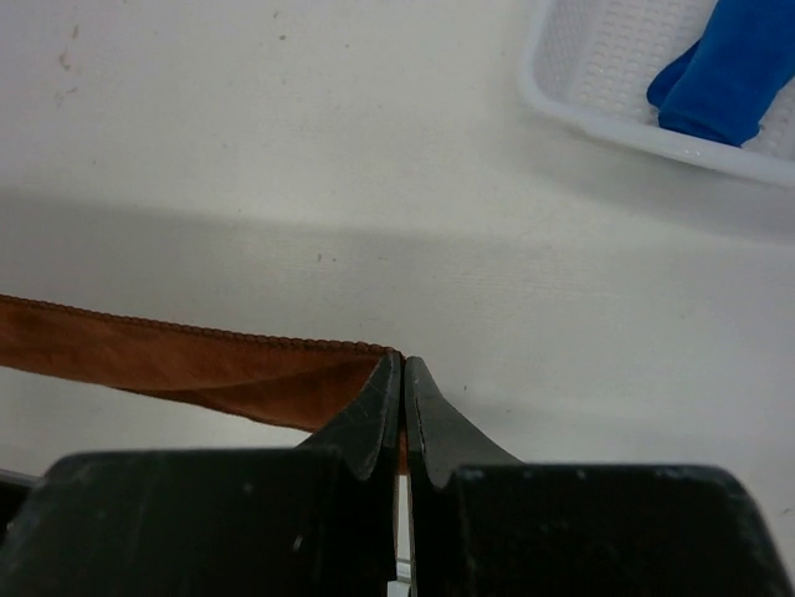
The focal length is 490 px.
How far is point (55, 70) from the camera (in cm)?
54.9
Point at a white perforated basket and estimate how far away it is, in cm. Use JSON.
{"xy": [594, 52], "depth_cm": 43.2}
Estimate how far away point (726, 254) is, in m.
0.407
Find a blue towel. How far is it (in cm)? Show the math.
Pixel: (713, 93)
Edges: (700, 41), (772, 100)
Apparent span = sqrt((772 - 700)^2 + (100 - 41)^2) = 93 px
True span: about 6.8 cm
Distance from the camera = focal length * true span / apparent span = 490 * 6.8 / 93 = 35.8 cm
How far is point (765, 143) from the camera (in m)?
0.400
